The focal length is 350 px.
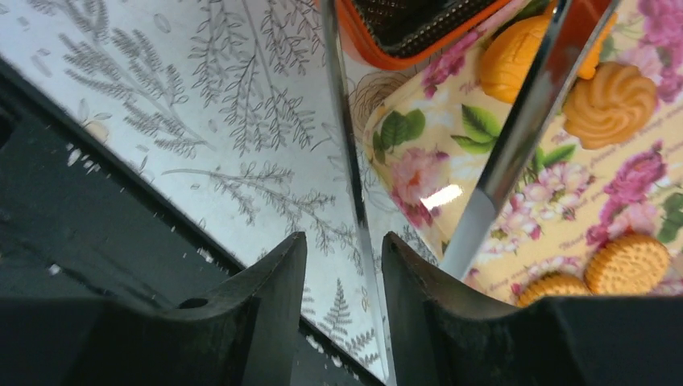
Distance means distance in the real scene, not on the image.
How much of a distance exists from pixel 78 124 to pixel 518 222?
23.5 centimetres

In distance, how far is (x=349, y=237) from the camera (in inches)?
7.83

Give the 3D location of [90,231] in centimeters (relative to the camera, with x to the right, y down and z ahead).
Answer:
(-13.3, 1.8, 18.0)

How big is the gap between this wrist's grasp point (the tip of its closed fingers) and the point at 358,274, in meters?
0.067

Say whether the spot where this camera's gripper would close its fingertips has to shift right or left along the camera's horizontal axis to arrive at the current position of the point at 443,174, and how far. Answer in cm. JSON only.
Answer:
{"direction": "right", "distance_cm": 5.4}

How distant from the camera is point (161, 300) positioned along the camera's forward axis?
7.92 inches

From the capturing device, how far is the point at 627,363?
0.098 ft

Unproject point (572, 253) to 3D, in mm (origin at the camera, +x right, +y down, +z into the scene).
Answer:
(141, 35, 215)

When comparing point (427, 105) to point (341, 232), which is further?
point (341, 232)

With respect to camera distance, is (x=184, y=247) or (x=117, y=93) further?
(x=184, y=247)

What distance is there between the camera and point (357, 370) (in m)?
0.241

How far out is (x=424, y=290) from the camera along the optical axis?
3.30 inches

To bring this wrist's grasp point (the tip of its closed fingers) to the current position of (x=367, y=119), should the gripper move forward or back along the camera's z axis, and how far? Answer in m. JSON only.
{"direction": "forward", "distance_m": 0.024}

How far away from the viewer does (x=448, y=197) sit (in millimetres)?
192

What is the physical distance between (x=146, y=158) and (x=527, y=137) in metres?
0.167

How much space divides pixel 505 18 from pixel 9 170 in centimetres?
24.4

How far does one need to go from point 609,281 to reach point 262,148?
221 millimetres

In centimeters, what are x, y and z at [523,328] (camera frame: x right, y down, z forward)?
(1.9, 1.4, 3.7)

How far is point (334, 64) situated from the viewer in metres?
0.163

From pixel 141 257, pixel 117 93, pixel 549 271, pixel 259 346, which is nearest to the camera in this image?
pixel 259 346

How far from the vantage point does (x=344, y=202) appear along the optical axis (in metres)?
0.190

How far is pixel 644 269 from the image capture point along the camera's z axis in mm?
212

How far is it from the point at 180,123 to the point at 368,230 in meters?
0.112

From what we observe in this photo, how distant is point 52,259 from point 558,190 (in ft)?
0.916

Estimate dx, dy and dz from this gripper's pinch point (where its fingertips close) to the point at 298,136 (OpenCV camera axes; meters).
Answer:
(-0.022, -0.049, 0.025)

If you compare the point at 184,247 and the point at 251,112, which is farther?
the point at 184,247

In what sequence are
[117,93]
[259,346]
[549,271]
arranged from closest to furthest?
[259,346] → [117,93] → [549,271]
